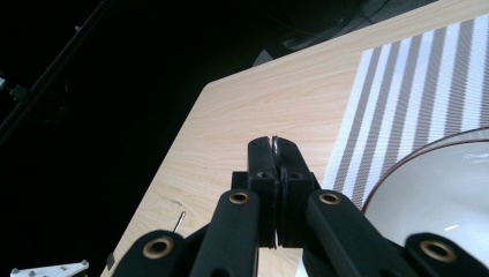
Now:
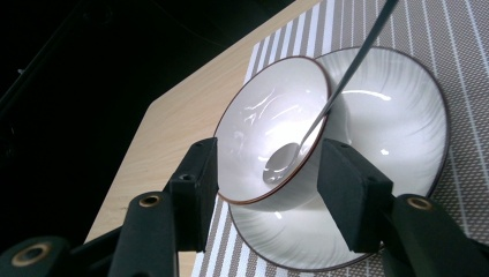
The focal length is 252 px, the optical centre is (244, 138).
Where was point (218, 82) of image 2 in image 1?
[306, 86]
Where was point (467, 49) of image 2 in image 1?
out of view
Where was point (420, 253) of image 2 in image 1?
on the gripper
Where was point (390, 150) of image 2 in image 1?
out of view
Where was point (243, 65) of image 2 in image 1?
[347, 74]
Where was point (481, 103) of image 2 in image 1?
out of view
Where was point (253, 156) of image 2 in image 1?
hidden
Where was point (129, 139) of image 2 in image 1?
[171, 110]
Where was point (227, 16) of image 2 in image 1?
out of view
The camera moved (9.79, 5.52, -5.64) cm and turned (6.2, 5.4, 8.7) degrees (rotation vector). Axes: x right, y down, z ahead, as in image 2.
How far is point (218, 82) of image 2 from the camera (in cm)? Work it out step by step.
Same point in image 1: (306, 86)
Lens distortion: small
Corrected for the turn = (306, 86) rotated by (-6.2, -5.4, -8.7) degrees = (274, 108)
Shift in x = 274 − 218 = 56 px
Pixels from centre = 274 − 244 = 30 px
Depth = (focal length × move right − pixels from centre × move ahead) ÷ shift = (252 × 9.79 − 30 × (-5.64)) ÷ 56 = (2467.08 − (-169.2)) ÷ 56 = 2636.28 ÷ 56 = 47.1 cm
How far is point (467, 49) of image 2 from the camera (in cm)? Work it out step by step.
Same point in image 1: out of view, so can't triangulate
Estimated depth ≈ 17.4 cm
